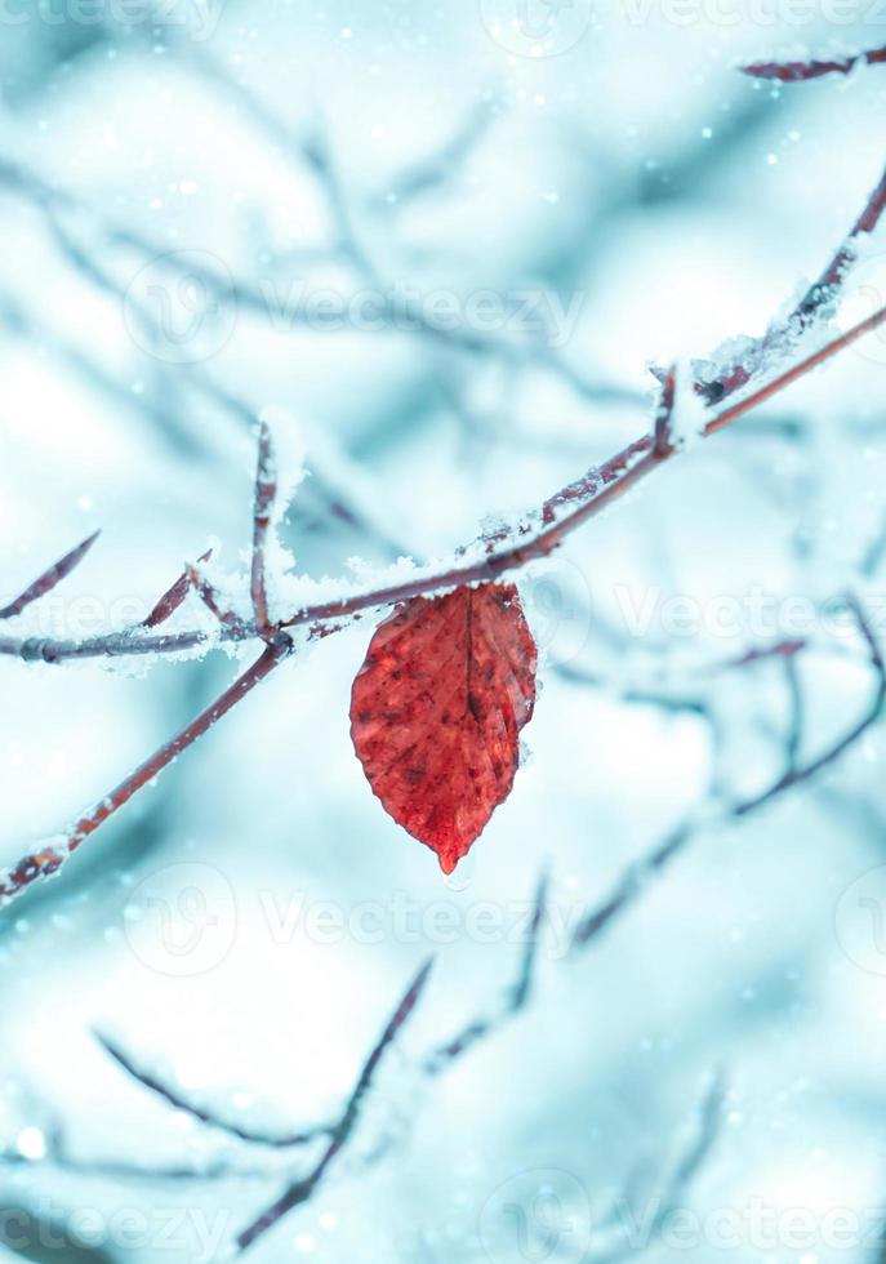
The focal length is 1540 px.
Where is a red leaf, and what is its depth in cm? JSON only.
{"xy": [446, 713], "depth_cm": 30.4}
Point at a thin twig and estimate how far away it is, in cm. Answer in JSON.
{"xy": [343, 1124], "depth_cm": 42.0}
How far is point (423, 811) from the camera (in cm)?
30.1
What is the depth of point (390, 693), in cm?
30.0
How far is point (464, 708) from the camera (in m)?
0.304
